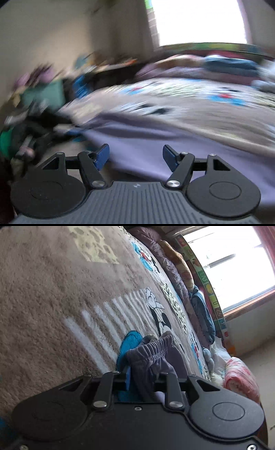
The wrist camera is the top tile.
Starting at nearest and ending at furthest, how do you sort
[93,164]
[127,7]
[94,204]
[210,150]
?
[94,204], [93,164], [210,150], [127,7]

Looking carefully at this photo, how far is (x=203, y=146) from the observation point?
0.765 ft

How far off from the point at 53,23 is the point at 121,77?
4.999 ft

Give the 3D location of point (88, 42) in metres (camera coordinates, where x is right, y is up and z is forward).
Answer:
(-0.753, 1.155, 1.675)

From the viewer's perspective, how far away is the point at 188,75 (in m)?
1.037

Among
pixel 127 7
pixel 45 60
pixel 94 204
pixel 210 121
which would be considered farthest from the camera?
pixel 127 7

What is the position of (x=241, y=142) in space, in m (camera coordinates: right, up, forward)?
(0.237, -0.057, 0.209)

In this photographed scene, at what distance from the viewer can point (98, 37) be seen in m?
1.792

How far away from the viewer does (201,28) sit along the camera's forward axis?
46.99 inches

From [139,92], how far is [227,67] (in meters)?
0.802

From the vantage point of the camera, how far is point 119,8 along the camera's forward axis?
159.6 cm

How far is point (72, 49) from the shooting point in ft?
4.954

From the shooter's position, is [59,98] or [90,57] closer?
[59,98]

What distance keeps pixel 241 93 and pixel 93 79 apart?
1423 millimetres

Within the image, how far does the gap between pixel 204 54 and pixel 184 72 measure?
0.503 meters

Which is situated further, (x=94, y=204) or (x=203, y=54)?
(x=203, y=54)

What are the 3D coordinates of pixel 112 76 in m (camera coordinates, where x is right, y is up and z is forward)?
(-0.415, 0.701, 2.165)

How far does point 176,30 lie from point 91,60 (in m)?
1.330

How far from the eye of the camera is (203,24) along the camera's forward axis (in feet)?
3.757

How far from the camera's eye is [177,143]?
0.846 ft

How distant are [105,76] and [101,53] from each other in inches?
15.33

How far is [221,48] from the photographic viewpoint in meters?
1.063

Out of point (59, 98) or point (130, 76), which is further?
point (130, 76)
